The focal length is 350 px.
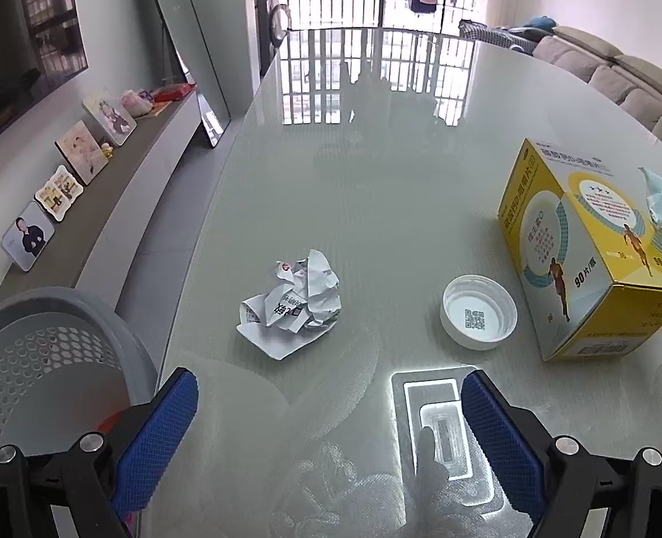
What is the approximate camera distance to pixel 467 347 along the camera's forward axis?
15.4 centimetres

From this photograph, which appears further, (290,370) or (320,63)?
(320,63)

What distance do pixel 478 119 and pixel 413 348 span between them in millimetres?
319

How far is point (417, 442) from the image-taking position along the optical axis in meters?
0.13

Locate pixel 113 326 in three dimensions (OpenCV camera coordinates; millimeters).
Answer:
(-136, 35, 183)

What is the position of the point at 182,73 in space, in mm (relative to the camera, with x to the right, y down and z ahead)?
(-761, -1011, 1453)

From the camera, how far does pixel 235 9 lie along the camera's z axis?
158.5 cm

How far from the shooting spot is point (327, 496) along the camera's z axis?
113 millimetres

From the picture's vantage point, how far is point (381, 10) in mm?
2972

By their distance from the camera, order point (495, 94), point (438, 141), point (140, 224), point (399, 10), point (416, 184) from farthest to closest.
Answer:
point (399, 10), point (140, 224), point (495, 94), point (438, 141), point (416, 184)

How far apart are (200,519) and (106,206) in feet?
3.22

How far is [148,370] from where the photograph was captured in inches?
6.73

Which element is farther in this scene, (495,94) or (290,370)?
(495,94)

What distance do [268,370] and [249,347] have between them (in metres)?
0.02

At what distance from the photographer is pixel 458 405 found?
139mm

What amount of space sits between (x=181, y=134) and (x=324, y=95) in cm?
124.4

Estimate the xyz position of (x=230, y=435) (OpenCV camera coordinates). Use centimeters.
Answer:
(-4.3, 7.0, 12.9)

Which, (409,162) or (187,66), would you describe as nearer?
(409,162)

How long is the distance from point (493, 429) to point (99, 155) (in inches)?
50.90

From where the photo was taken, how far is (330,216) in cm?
22.3

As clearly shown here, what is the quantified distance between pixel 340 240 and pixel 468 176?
13.5 centimetres

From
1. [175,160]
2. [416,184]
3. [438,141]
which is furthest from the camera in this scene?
[175,160]

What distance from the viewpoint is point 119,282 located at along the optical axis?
0.87 m
